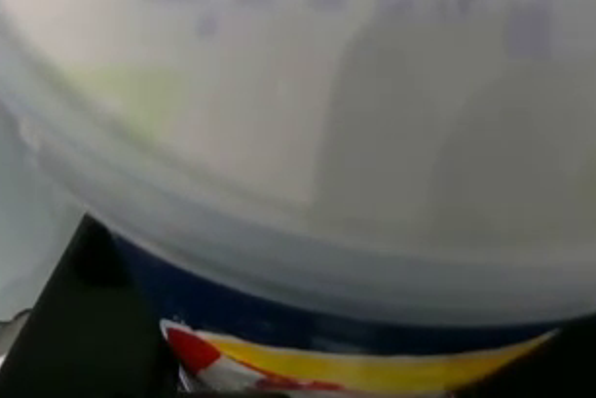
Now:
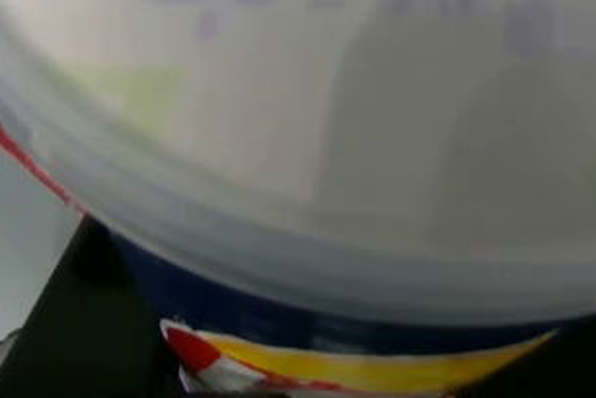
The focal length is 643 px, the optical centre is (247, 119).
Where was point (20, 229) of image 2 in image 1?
[29, 212]
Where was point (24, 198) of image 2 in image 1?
[33, 181]
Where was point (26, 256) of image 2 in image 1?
[35, 239]
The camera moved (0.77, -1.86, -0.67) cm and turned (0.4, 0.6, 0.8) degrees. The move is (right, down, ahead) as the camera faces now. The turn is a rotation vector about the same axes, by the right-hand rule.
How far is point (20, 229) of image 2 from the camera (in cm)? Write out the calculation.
Match in image 1: (29, 212)
Lens distortion: small
Without the rotation = (29, 212) rotated by (-0.4, -0.6, -0.8) degrees = (23, 220)
Shift in y = 220 − 229 = -9 px, too small to triangulate
Estimated depth ≈ 126.4 cm
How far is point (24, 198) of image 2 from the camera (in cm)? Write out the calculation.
Match in image 1: (33, 181)
Lens distortion: small
Without the rotation = (33, 181) rotated by (-0.4, -0.6, -0.8) degrees = (26, 189)
Shift in y = 189 − 198 = -9 px, too small to triangulate
Estimated depth ≈ 129.0 cm
